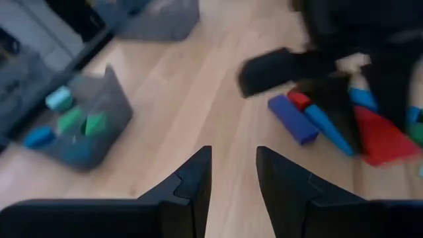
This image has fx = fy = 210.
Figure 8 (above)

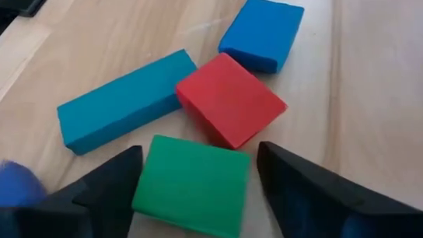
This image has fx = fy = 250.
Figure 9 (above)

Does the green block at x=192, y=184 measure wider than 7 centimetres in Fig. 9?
No
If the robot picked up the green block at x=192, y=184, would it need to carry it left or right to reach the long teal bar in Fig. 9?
Left
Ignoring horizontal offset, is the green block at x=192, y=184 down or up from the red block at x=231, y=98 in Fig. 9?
Down
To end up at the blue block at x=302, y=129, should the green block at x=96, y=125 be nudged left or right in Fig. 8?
Right
